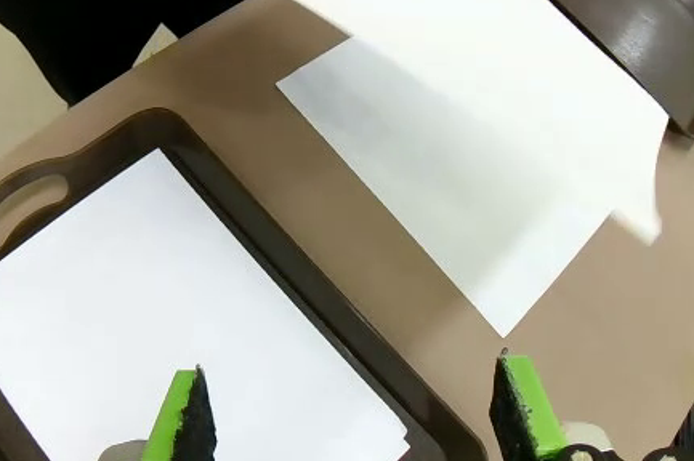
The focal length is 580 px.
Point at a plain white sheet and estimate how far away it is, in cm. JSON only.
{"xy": [499, 223], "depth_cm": 50.1}
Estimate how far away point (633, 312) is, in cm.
50.4
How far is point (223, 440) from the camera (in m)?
0.39
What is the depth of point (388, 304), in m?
0.45
